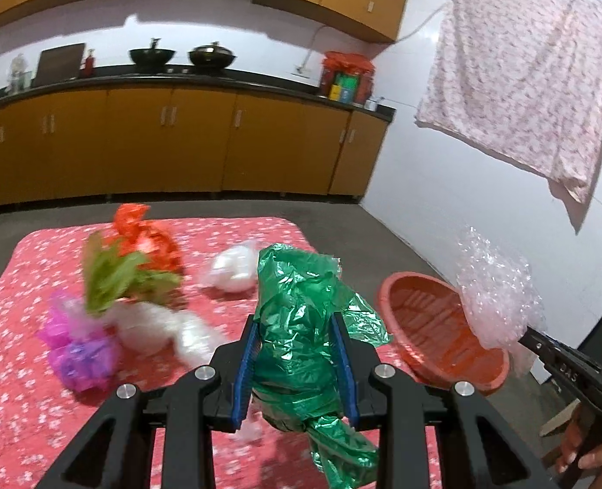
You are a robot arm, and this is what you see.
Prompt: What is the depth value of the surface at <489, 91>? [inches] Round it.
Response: 42 in

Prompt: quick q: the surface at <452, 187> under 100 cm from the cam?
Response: no

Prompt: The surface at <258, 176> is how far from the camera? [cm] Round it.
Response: 169 cm

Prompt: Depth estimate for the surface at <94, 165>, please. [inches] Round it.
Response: 45 in

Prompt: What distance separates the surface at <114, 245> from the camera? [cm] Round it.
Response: 18 cm

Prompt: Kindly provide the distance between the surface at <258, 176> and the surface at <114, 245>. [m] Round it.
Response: 1.58 m

